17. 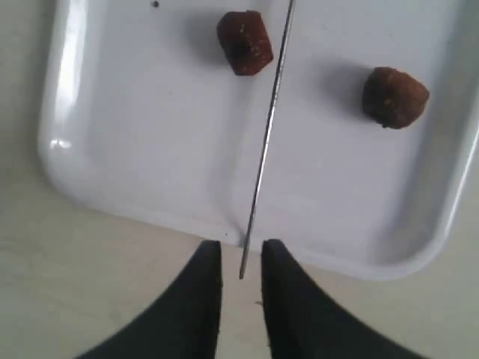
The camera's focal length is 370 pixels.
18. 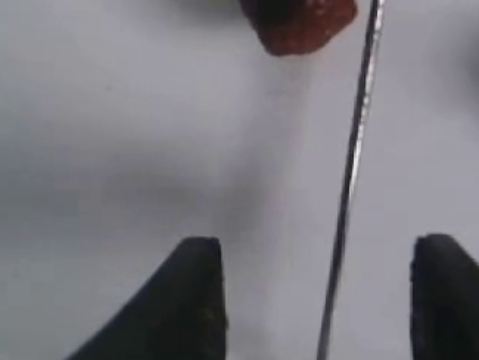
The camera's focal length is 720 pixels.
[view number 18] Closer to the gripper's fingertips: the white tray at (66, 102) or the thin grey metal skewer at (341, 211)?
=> thin grey metal skewer
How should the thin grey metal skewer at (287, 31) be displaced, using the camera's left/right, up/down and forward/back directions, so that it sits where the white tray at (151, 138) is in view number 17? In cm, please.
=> left 6.5, down 4.7, forward 1.5
